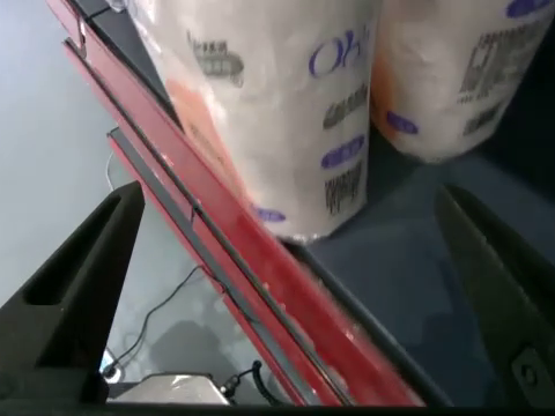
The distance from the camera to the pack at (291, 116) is 157 mm.
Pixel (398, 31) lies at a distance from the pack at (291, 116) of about 87 mm.
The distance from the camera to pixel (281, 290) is 252 mm.
